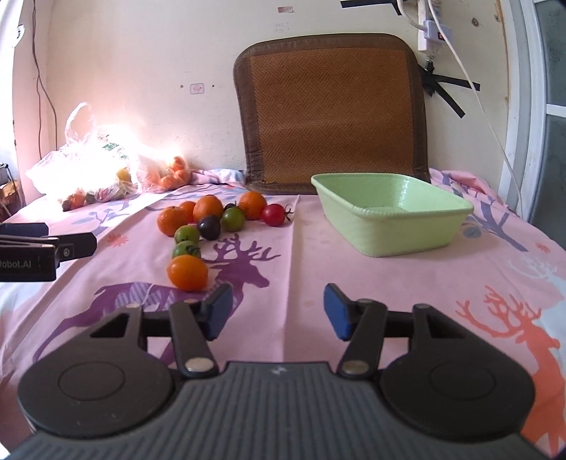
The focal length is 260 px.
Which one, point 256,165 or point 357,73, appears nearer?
point 357,73

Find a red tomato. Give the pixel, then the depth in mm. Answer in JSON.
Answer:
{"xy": [273, 214], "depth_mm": 320}

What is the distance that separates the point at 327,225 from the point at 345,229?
1.98 inches

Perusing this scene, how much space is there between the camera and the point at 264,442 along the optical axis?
3.5 cm

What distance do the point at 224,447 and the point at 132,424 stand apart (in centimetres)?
1.8

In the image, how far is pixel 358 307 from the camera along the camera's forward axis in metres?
0.091

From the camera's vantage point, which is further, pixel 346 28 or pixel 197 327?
pixel 346 28

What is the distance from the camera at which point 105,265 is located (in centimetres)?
24.0

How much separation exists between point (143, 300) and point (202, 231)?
11.4 cm

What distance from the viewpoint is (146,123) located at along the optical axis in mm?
549

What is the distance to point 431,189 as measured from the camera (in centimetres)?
32.4

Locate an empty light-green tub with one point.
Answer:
(390, 213)

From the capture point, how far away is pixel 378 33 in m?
0.401

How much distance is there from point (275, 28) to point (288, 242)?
0.450 metres

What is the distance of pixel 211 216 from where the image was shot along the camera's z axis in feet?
0.977

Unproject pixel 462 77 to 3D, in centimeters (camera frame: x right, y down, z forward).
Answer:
(41.4, -33.2, 40.9)

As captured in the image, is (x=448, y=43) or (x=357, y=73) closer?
(x=448, y=43)

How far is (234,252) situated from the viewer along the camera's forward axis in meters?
0.268

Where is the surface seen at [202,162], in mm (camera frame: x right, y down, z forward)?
(-168, -147, 576)
